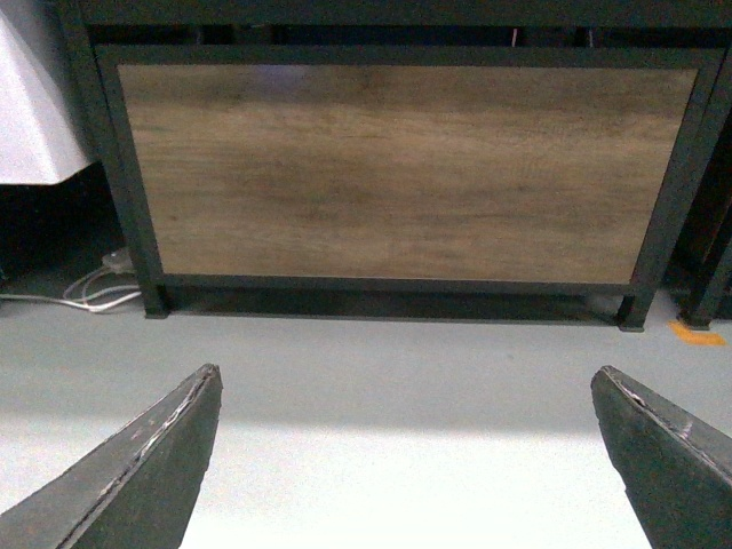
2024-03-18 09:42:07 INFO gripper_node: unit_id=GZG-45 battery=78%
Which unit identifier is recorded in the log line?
GZG-45
Roughly how far is the point at <172, 482> from the wood panel located at <402, 173> in the actual scene (meters)?
0.757 meters
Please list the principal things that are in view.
The view contains a wood-grain panel in a dark frame, a pale cable, a white object at the upper left, an orange mark on the floor, a pale surface in the foreground and two dark gripper fingers.
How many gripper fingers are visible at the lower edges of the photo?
Two gripper fingers
Which sits further from the lens, the point at <474, 209> or the point at <95, 299>?
the point at <95, 299>
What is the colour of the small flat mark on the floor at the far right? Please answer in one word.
Orange
